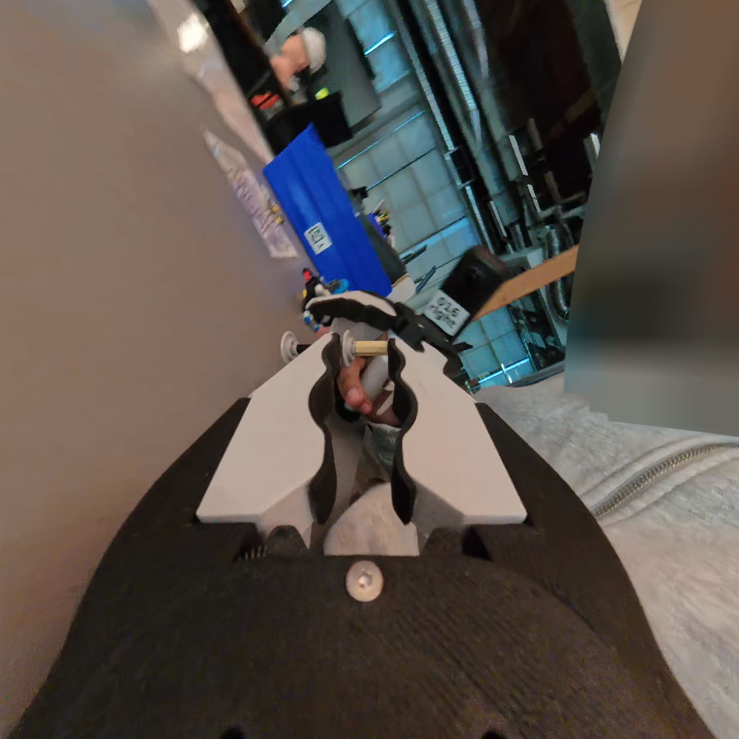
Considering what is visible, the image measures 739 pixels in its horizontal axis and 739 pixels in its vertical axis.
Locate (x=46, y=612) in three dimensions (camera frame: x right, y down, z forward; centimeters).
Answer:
(-8.4, 6.3, 8.0)

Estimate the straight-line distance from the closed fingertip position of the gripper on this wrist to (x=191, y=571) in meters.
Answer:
0.114

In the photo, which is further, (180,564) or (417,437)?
(417,437)

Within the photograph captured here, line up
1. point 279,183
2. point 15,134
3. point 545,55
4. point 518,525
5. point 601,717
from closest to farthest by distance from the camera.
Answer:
point 601,717
point 518,525
point 15,134
point 279,183
point 545,55

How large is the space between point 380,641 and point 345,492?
0.752 ft

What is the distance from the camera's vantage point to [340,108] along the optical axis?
2042 mm

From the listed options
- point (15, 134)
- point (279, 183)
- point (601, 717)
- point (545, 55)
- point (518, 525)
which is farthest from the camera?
point (545, 55)

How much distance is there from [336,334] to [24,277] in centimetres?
11.3

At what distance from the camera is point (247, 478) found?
71mm

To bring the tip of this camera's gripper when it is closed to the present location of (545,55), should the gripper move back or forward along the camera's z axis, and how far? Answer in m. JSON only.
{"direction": "forward", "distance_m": 3.029}

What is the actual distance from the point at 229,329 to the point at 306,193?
0.384 m

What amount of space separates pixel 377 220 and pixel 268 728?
281.7 cm

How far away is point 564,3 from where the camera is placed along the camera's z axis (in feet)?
8.916

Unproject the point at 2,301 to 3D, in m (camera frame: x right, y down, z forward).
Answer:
(-0.121, -0.022, 0.102)

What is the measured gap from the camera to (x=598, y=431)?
26.5cm

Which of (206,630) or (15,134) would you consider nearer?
(206,630)

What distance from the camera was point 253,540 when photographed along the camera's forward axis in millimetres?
61

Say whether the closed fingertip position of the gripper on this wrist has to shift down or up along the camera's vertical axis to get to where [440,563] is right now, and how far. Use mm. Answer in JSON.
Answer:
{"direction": "down", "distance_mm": 47}

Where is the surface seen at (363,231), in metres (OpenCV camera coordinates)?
(-0.010, -0.226, 0.507)

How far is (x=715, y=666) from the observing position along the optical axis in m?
0.136

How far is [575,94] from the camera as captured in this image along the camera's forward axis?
3050 mm

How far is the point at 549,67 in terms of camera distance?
3204mm

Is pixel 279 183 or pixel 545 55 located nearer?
pixel 279 183

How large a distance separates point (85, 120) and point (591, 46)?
3170mm

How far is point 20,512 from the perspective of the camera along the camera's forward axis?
84 millimetres

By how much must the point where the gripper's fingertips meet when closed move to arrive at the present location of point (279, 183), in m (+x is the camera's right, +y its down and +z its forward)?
(-0.146, -0.287, 0.350)

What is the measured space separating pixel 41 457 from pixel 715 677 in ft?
0.899
